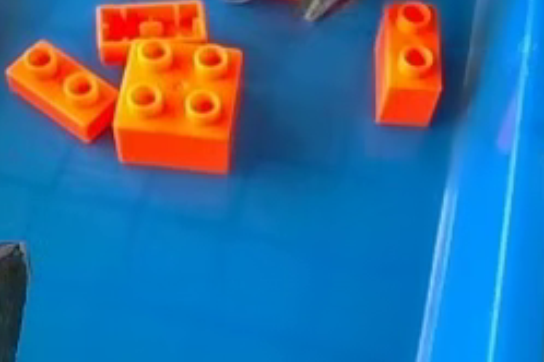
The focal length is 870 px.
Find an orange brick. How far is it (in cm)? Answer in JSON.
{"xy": [178, 97], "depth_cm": 22.3}
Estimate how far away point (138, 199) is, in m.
0.227
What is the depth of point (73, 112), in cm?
23.1
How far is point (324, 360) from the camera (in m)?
0.208
